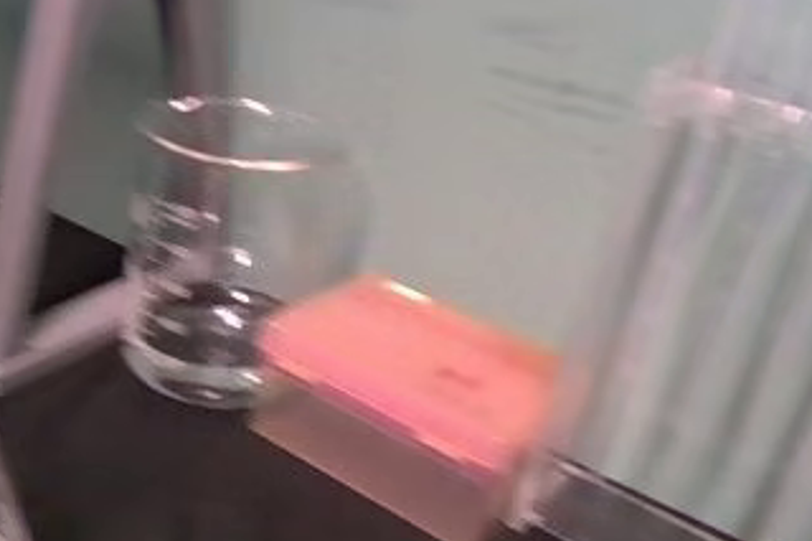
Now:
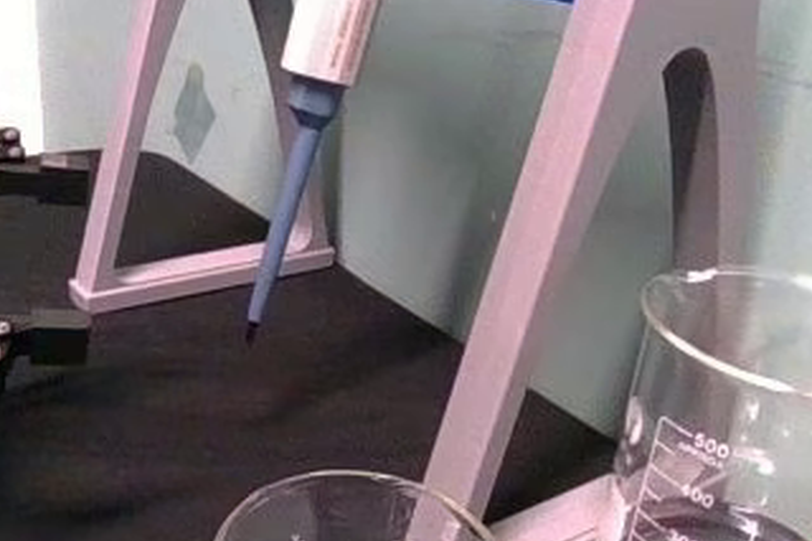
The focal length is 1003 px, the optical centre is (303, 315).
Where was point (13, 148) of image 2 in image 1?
out of view
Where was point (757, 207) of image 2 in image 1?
[232, 56]
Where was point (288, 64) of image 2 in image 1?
out of view
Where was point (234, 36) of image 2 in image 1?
out of view
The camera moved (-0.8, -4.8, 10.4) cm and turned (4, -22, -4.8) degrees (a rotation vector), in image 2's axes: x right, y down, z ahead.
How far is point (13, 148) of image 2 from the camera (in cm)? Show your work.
Match in image 1: out of view, so can't triangulate
Depth by eye ≈ 35.9 cm
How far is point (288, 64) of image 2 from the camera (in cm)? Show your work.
Match in image 1: out of view, so can't triangulate
Depth by eye ≈ 36.5 cm
